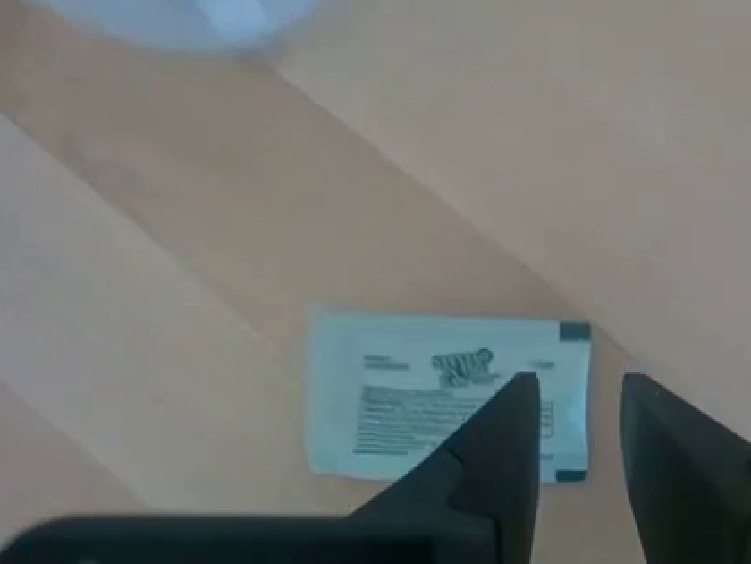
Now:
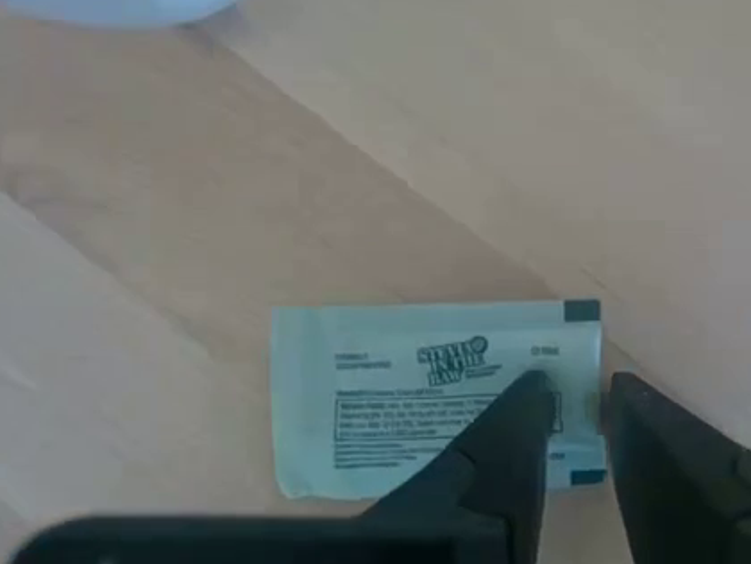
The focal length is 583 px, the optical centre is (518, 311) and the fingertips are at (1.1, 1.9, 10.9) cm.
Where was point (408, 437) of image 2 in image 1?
[419, 431]
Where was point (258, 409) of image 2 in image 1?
[297, 395]
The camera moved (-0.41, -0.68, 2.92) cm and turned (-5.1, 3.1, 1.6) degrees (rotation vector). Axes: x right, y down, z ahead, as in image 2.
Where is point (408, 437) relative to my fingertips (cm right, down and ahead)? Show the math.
In image 1: (419, 431)
Lens distortion: small
With the camera's turn undone = (419, 431) rotated by (5.1, -3.1, -1.6) degrees = (391, 382)
Parallax in y = 382 − 437 = -55 px
Pixels from centre = 382 − 311 = 71 px
Depth = (focal length × move down − pixels from centre × move ahead) ÷ parallax = (583 × (-0.68) − 71 × 2.92) ÷ (-55) = (-396.44 − 207.32) ÷ (-55) = -603.76 ÷ (-55) = 11.0 cm
Right of the camera = (x − centre x) × depth ÷ focal length = (408 − 518) × 11.0 ÷ 583 = -2.1 cm
Down from the camera = (y − centre y) × depth ÷ focal length = (437 − 311) × 11.0 ÷ 583 = 2.4 cm
From the fingertips = (right, down, depth) − fingertips = (-2.1, 2.4, 11.0) − (1.1, 1.9, 10.9) = (-3.2, 0.5, 0.1) cm
If I closed now, would that point be between the fingertips? maybe
